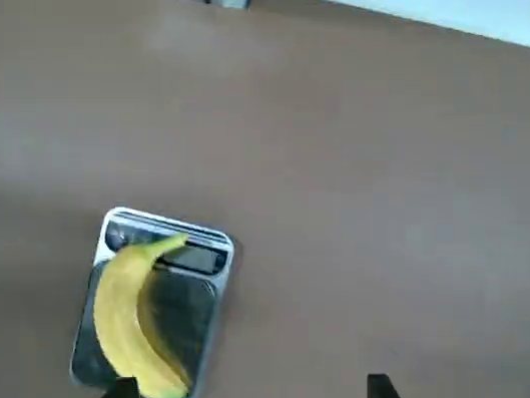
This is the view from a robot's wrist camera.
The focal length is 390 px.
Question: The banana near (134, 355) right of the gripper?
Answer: No.

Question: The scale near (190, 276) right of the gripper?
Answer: No.

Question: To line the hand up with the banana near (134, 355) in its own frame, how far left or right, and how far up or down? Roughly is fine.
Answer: You'd move 0.13 m left and 0.08 m down.

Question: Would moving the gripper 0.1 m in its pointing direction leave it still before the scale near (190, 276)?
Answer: Yes.

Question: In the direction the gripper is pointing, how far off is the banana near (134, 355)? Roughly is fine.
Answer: Still 0.22 m.

